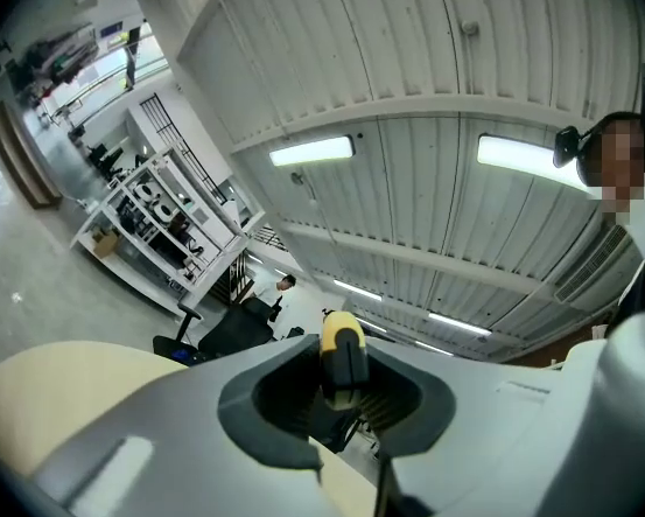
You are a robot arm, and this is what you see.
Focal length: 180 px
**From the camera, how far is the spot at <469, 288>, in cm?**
228 cm.

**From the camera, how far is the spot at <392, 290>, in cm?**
381 cm.

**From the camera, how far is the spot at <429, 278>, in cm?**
269 cm.

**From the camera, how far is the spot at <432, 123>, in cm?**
107 cm.

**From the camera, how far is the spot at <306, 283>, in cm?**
661 cm.

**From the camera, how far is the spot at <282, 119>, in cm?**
181 cm.

